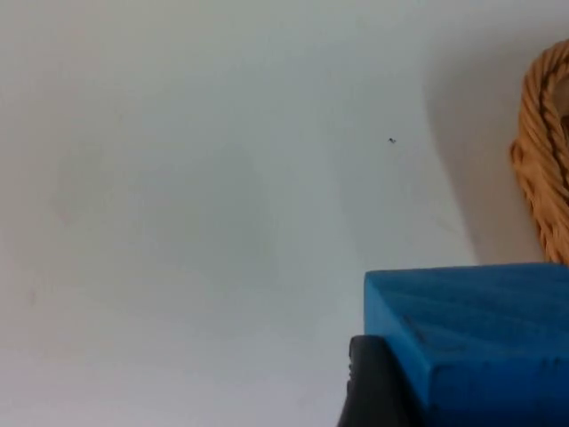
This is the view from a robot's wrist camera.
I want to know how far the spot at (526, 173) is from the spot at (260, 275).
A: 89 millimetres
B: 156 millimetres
B
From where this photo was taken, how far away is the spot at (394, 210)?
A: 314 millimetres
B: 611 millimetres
A
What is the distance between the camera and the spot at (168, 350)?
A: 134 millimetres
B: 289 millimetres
B
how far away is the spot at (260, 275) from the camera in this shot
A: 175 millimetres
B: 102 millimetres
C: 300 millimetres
C
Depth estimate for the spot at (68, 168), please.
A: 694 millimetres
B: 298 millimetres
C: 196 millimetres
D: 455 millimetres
B
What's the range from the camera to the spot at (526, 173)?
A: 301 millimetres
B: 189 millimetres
A
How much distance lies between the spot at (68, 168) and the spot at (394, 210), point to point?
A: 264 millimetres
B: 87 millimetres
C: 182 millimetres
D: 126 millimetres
C
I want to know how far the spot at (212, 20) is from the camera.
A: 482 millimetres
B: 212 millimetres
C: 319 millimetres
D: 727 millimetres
C
